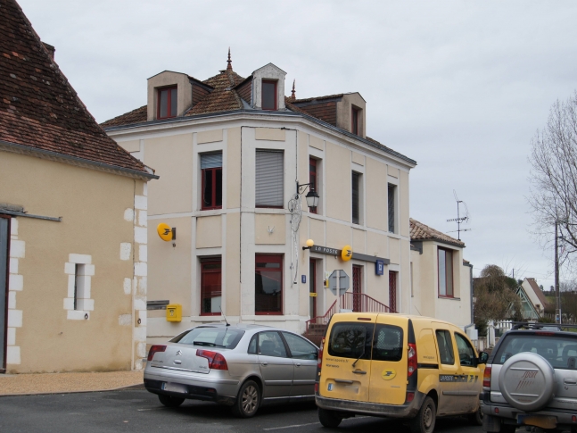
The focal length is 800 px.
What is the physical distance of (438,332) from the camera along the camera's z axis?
40.7 ft

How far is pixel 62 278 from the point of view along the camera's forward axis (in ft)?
60.5

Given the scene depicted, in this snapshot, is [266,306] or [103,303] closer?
[103,303]

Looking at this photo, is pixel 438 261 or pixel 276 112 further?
pixel 438 261

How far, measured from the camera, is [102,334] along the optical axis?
756 inches

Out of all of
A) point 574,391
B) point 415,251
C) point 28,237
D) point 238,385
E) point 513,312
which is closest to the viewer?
point 574,391

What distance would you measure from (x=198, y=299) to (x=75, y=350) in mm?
8064

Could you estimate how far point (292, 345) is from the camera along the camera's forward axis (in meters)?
14.2

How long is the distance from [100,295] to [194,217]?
25.2 feet

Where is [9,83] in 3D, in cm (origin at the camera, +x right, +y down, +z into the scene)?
(-650, -310, 1859)

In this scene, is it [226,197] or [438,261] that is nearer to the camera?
[226,197]

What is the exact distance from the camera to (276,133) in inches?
1031

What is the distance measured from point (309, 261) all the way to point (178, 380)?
14.1 meters

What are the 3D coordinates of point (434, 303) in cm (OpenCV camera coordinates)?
(650, 384, 3529)

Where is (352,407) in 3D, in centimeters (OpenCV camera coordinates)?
(93, 277, 1156)

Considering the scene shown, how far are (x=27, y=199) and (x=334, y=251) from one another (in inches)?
487

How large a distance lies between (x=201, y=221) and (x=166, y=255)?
1.73 metres

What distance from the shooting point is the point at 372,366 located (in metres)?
11.6

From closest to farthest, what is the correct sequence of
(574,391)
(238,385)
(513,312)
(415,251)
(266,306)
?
(574,391) < (238,385) < (266,306) < (415,251) < (513,312)

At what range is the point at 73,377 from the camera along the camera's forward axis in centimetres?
1731

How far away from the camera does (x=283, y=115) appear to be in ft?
85.5

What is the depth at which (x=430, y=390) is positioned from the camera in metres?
11.7

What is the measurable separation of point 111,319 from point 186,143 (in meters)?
9.18
